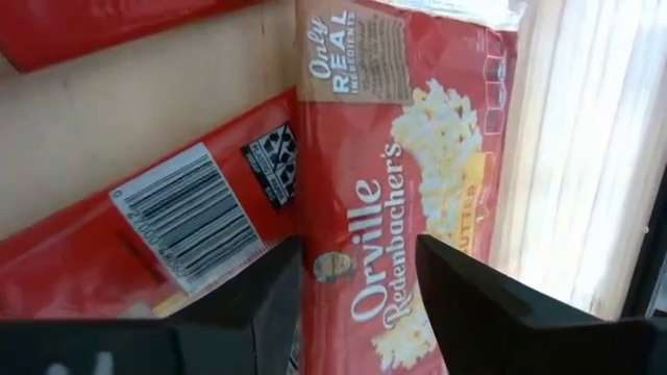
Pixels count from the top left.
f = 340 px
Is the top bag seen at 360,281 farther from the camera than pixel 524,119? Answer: No.
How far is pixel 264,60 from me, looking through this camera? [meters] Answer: About 0.107 meters.
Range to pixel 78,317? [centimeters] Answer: It's 8.6 centimeters away.
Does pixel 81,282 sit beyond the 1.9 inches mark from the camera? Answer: Yes.
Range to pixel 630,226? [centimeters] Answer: Estimated at 32.5 centimeters.
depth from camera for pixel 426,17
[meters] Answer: Somewhere near 0.107 meters.
